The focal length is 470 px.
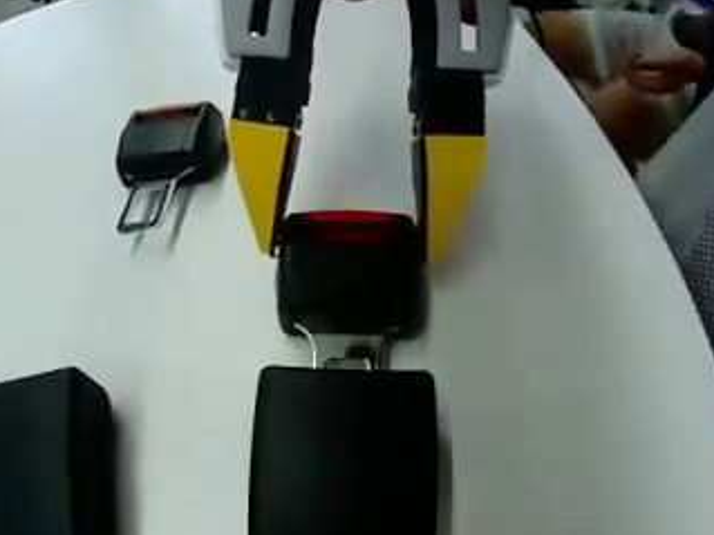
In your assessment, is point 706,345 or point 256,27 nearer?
point 256,27

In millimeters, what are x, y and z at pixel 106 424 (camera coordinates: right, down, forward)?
(-84, 51, 137)

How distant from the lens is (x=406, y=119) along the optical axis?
0.269 meters

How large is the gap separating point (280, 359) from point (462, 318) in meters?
0.072

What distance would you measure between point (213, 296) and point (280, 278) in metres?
0.035

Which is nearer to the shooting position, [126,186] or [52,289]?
[52,289]

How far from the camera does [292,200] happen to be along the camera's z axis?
0.222 m

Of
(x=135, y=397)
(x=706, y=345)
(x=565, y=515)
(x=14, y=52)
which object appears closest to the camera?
(x=565, y=515)

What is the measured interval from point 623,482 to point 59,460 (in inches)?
7.54

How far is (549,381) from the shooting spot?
0.167 metres

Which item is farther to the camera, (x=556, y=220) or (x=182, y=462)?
(x=556, y=220)

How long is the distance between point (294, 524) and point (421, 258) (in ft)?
0.350

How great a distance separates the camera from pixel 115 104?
0.287 metres

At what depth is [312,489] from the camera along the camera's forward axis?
0.369 ft

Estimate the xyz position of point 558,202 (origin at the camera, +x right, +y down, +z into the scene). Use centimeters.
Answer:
(10.5, -3.6, 23.0)

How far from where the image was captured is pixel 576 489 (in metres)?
0.140

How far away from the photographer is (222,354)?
0.169m

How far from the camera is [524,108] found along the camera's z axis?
0.950ft

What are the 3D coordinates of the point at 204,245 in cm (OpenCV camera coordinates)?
(-6.7, -1.1, 20.2)

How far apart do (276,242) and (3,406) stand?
0.116 m

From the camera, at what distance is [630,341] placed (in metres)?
0.179

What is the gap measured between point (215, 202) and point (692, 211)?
0.263 metres

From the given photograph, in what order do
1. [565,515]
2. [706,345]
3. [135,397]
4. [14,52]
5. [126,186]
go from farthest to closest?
[14,52] → [126,186] → [706,345] → [135,397] → [565,515]
